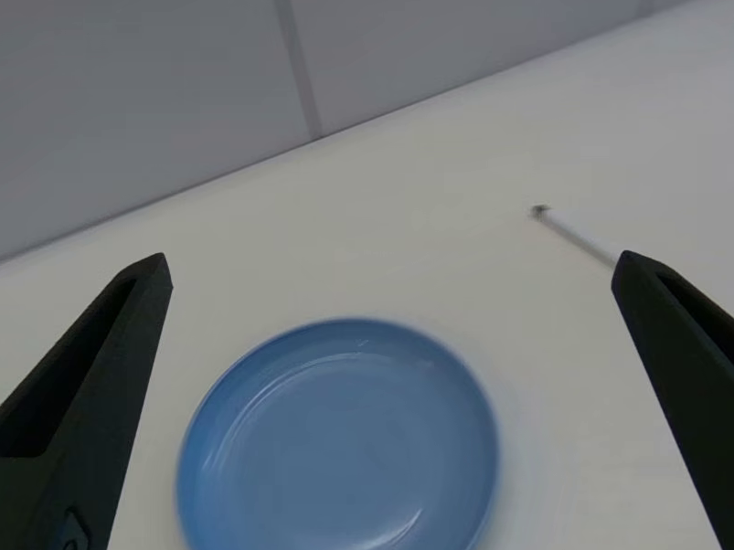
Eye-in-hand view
the plate seen at (337, 459) camera distance (centimeters) ... 37.3
estimated depth of the pen seen at (574, 235) (centimeters) ... 47.6
point (423, 449) depth estimate (centimeters) ... 36.8
point (164, 212) range from camera (centimeters) ... 59.2
